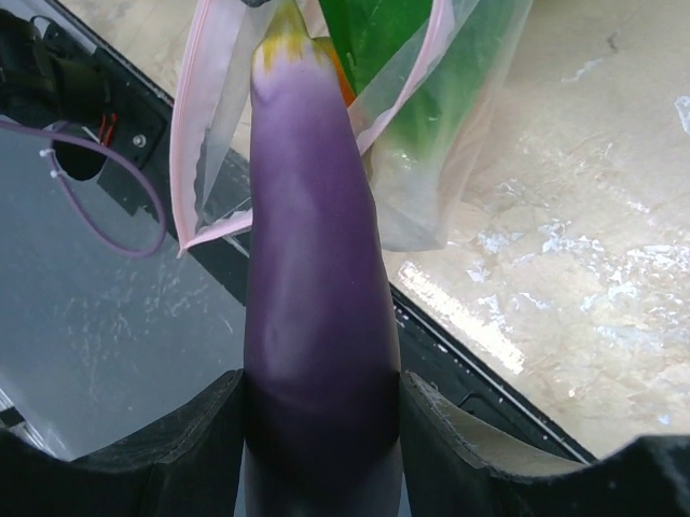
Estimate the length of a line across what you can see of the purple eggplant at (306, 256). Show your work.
Physical size ≈ 4.0 cm
Edge pixels: (251, 257), (381, 256)
Apparent size = √((381 − 251)² + (257 − 256)²) = 130 px
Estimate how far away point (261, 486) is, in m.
0.13
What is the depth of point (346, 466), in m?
0.13
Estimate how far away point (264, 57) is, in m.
0.15
